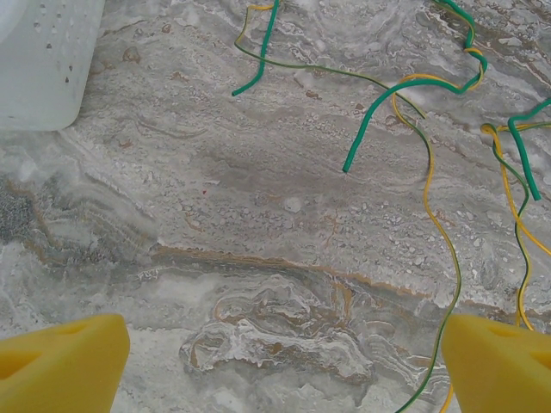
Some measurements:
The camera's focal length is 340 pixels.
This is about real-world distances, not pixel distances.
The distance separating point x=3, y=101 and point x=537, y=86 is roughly 0.333 m.
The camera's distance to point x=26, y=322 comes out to 0.191 m.
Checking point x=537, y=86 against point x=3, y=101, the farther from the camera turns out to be point x=537, y=86.
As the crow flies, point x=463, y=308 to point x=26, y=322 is 0.250 m.
